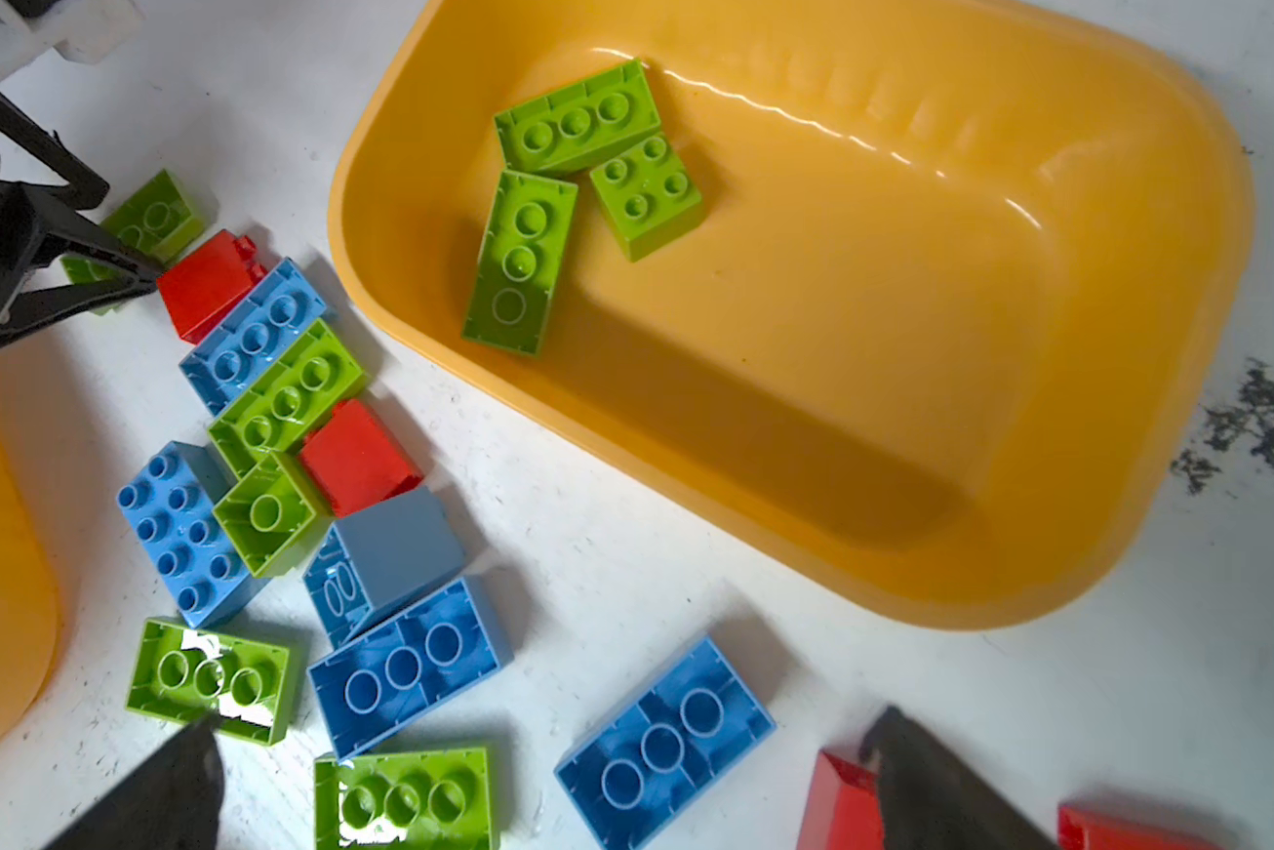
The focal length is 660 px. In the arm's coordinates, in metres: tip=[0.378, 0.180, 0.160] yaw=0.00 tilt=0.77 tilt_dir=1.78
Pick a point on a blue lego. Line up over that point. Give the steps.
Blue lego: pixel (388, 555)
Spot straight below the gripper: (629, 651)
Error right in the picture ≈ -0.078 m
Error up in the picture ≈ 0.031 m
Picture right, in the arm's axes = (cos(yaw), sin(yaw)) = (cos(0.00), sin(0.00)) = (1.000, 0.000)
Picture up, in the arm's axes = (-sin(yaw), cos(yaw)) = (0.000, 1.000)
Move = error right · picture right + error up · picture up = -0.078 · (1.000, 0.000) + 0.031 · (0.000, 1.000) = (-0.078, 0.031) m
New position = tip + move = (0.378, 0.180) + (-0.078, 0.031) = (0.300, 0.211) m
Length of the move = √((-0.078)² + 0.031²) = 0.084 m
Lined up before moving (within 0.02 m)? 0.084 ≥ 0.02, so no
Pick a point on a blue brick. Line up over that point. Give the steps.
Blue brick: pixel (694, 722)
Spot straight below the gripper: (629, 651)
Error right in the picture ≈ 0.021 m
Error up in the picture ≈ -0.018 m
Picture right, in the arm's axes = (cos(yaw), sin(yaw)) = (cos(0.00), sin(0.00)) = (1.000, 0.000)
Picture up, in the arm's axes = (-sin(yaw), cos(yaw)) = (0.000, 1.000)
Move = error right · picture right + error up · picture up = 0.021 · (1.000, 0.000) + (-0.018) · (0.000, 1.000) = (0.021, -0.018) m
New position = tip + move = (0.378, 0.180) + (0.021, -0.018) = (0.399, 0.162) m
Length of the move = √(0.021² + (-0.018)²) = 0.028 m
Lined up before moving (within 0.02 m)? 0.028 ≥ 0.02, so no
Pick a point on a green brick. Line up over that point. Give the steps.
Green brick: pixel (401, 808)
Spot straight below the gripper: (629, 651)
Error right in the picture ≈ -0.079 m
Error up in the picture ≈ -0.047 m
Picture right, in the arm's axes = (cos(yaw), sin(yaw)) = (cos(0.00), sin(0.00)) = (1.000, 0.000)
Picture up, in the arm's axes = (-sin(yaw), cos(yaw)) = (0.000, 1.000)
Move = error right · picture right + error up · picture up = -0.079 · (1.000, 0.000) + (-0.047) · (0.000, 1.000) = (-0.079, -0.047) m
New position = tip + move = (0.378, 0.180) + (-0.079, -0.047) = (0.299, 0.133) m
Length of the move = √((-0.079)² + (-0.047)²) = 0.092 m
Lined up before moving (within 0.02 m)? 0.092 ≥ 0.02, so no
